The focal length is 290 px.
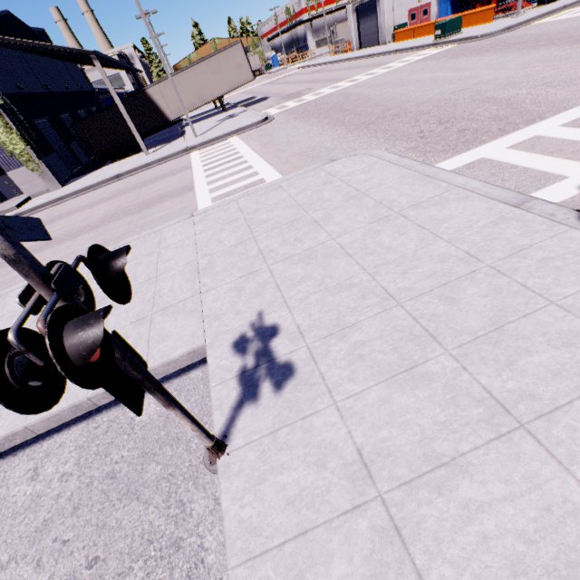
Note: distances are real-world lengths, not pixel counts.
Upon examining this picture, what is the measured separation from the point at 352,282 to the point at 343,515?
2697mm

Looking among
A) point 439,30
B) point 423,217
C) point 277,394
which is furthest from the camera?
point 439,30

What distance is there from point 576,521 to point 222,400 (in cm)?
293

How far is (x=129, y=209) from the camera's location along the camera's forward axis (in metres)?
11.2

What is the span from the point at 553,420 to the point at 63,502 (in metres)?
4.91

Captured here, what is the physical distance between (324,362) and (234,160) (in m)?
11.7

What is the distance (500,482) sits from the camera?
81.5 inches

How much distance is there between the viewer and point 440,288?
359cm

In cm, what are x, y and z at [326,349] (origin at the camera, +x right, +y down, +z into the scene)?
(43, 69, 336)

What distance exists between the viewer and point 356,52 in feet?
126

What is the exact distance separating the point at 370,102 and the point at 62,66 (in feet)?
103

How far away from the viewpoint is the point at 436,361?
289 centimetres

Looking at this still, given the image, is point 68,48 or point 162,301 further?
point 68,48

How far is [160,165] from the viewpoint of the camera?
1653 cm

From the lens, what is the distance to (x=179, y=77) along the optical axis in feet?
77.5

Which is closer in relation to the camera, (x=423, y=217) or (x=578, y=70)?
(x=423, y=217)

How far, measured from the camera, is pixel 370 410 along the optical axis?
2.70 m

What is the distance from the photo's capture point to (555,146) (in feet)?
19.7

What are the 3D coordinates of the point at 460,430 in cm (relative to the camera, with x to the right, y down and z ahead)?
(140, 116, 238)

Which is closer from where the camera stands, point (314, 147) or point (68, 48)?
point (314, 147)

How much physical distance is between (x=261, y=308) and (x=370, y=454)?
2.38 m

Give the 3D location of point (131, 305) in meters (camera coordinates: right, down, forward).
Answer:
(-2.87, 0.29, 5.26)

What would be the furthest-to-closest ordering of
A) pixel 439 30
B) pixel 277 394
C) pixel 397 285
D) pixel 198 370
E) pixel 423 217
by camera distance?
pixel 439 30 → pixel 423 217 → pixel 198 370 → pixel 397 285 → pixel 277 394
